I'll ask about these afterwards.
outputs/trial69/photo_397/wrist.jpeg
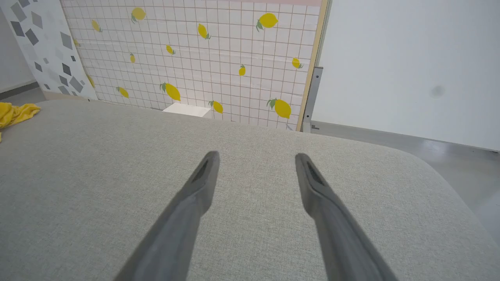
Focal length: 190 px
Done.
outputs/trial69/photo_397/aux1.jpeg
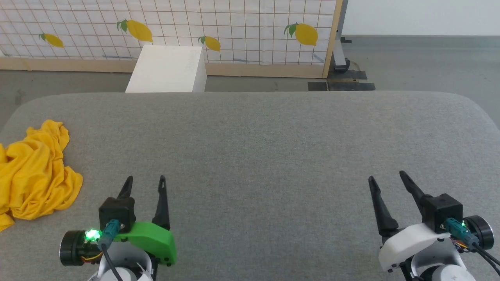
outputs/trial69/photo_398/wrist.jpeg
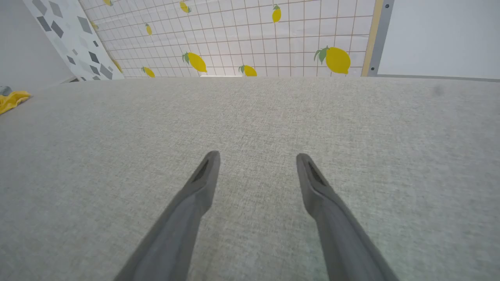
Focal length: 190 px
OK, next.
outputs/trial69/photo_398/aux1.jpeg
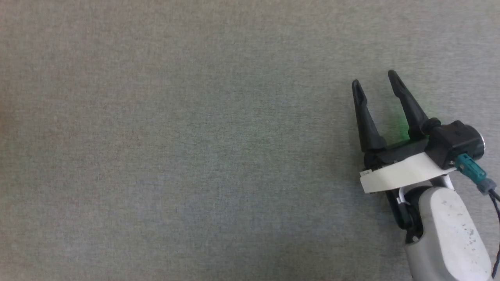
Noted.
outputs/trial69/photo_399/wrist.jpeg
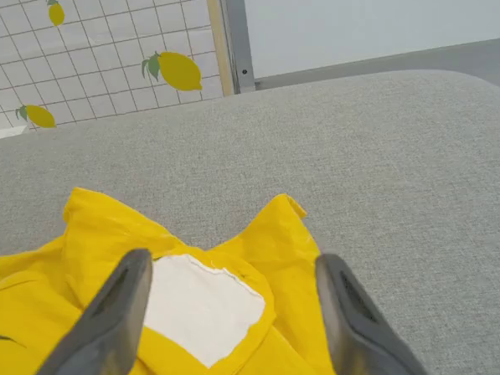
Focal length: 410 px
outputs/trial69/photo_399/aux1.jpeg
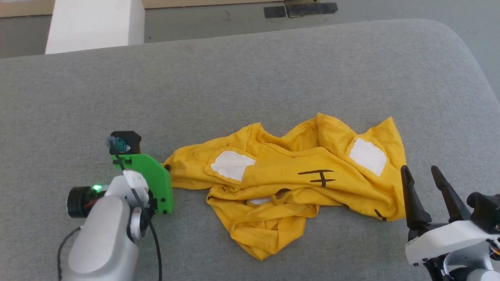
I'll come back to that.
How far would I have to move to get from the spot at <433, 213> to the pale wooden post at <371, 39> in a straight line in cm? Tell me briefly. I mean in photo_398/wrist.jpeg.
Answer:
Roughly 64.6 centimetres.
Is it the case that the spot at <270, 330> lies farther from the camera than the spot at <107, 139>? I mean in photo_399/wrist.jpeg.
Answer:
no
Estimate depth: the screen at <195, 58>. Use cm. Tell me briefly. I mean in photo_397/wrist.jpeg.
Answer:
Depth: 88.4 centimetres.
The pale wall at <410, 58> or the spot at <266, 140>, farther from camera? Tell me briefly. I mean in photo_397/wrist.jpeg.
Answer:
The more distant is the pale wall at <410, 58>.
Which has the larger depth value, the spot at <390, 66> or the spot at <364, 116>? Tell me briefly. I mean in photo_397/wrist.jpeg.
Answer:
I think the spot at <364, 116>.
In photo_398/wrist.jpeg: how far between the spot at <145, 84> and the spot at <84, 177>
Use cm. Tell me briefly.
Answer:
19.7 centimetres or so.
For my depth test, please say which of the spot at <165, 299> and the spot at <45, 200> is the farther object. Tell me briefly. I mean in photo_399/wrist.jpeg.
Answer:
My answer is the spot at <45, 200>.
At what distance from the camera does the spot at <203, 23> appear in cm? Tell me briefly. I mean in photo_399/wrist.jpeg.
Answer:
That's 81.3 centimetres.
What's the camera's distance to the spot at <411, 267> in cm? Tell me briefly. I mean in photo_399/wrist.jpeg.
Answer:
Estimated at 21.6 centimetres.
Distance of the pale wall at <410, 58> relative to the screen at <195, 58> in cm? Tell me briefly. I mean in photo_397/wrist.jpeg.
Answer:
Roughly 95.9 centimetres.
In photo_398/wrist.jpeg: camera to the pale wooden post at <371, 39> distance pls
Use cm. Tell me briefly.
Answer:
57.2 centimetres from the camera.
